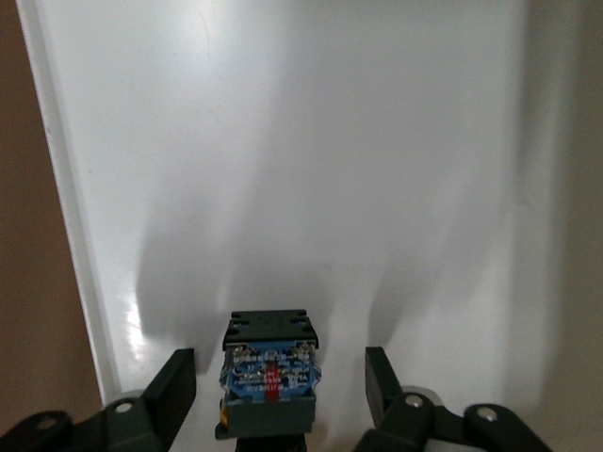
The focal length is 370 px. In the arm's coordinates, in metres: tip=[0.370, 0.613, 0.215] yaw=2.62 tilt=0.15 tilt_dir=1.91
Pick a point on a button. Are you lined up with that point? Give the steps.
Button: at (271, 375)
Where the gripper would land: (279, 360)
Error right in the picture ≈ -0.005 m
Error up in the picture ≈ 0.012 m (measured in the arm's xy plane; from this camera angle, the point appears below the landing spot)
Picture right, in the arm's axes = (cos(yaw), sin(yaw)) = (cos(2.62), sin(2.62)) = (-0.867, 0.498)
Picture up, in the arm's axes = (-sin(yaw), cos(yaw)) = (-0.498, -0.867)
Move = error right × picture right + error up × picture up = -0.005 × (-0.867, 0.498) + 0.012 × (-0.498, -0.867) = (-0.002, -0.013) m
New position = tip + move = (0.370, 0.613) + (-0.002, -0.013) = (0.368, 0.600) m
Length of the move = √((-0.002)² + (-0.013)²) = 0.013 m
Lined up (within 0.02 m)? 0.013 < 0.02, so yes
